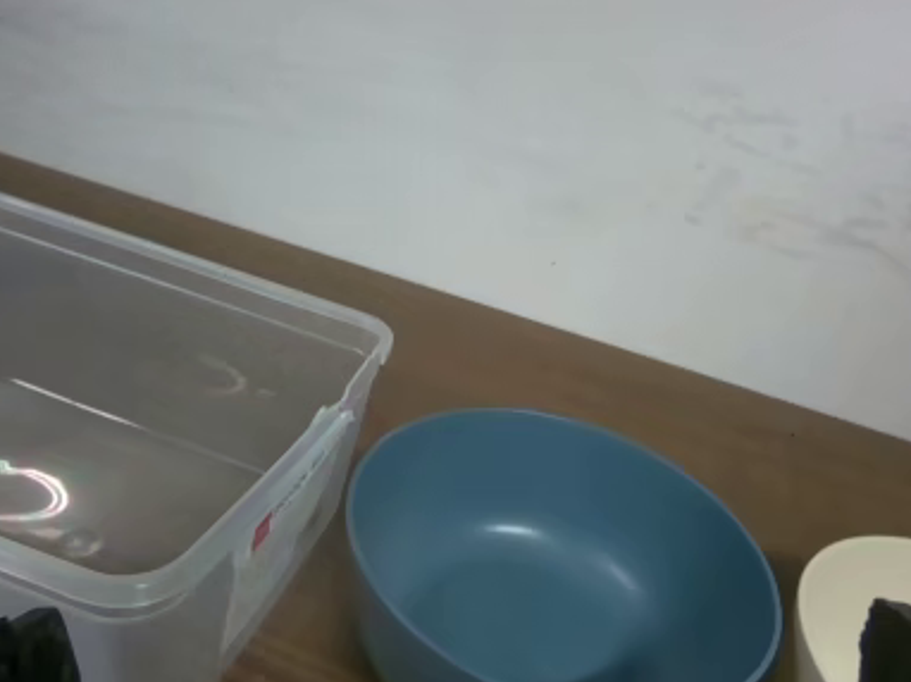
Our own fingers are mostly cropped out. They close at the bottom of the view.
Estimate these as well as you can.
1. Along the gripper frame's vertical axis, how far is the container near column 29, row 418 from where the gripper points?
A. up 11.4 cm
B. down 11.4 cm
B
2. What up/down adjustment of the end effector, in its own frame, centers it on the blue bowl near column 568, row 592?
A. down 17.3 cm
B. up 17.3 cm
A
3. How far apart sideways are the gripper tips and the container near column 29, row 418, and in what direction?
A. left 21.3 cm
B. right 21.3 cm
A
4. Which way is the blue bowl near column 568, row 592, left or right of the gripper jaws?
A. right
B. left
A
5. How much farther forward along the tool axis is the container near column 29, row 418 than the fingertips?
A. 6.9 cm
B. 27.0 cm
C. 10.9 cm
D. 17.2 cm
B
